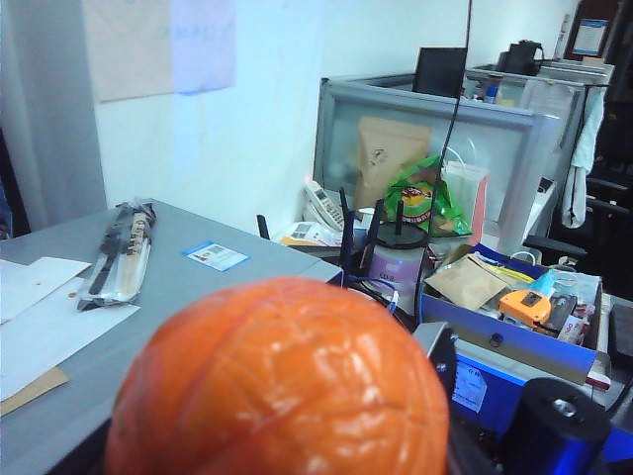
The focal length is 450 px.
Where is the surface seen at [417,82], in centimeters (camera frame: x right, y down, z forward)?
(31.1, -52.3, 151.1)

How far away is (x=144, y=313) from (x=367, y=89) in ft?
3.314

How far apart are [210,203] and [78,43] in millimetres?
364

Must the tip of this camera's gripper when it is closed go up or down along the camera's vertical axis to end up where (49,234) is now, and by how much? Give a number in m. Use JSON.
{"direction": "up", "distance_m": 0.043}

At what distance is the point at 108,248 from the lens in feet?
1.544

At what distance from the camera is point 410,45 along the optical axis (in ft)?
6.136

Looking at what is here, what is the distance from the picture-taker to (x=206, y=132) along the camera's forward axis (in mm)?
836

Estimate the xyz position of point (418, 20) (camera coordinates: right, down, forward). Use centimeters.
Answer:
(38.6, -89.8, 185.7)

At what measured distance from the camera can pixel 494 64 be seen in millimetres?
2794

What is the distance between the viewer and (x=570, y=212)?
7.063 feet

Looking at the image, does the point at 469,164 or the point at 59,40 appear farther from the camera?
the point at 469,164

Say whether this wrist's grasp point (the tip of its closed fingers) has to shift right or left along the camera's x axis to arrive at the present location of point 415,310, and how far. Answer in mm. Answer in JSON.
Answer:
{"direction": "right", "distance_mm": 181}

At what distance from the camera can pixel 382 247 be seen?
972mm

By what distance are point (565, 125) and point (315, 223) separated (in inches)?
58.26

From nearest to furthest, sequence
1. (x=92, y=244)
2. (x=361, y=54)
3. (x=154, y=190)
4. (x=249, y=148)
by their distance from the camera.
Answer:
(x=92, y=244) < (x=154, y=190) < (x=249, y=148) < (x=361, y=54)

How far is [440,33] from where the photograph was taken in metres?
2.096

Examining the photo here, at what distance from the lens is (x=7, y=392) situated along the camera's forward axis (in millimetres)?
293

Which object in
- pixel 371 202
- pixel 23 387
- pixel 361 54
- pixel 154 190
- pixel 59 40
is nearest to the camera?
pixel 23 387

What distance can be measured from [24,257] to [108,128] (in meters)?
0.283

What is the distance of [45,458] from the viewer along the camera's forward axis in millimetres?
258

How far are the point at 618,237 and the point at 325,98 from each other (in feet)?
5.801

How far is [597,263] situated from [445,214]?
5.433 feet

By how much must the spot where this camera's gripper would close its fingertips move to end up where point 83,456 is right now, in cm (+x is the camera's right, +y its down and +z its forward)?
(-3.5, 0.2, -1.3)

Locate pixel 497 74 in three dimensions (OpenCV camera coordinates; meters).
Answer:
(0.797, -0.760, 2.092)

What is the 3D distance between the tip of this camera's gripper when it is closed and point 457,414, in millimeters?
841

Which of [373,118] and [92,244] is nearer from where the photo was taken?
[92,244]

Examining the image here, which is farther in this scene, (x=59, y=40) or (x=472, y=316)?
(x=472, y=316)
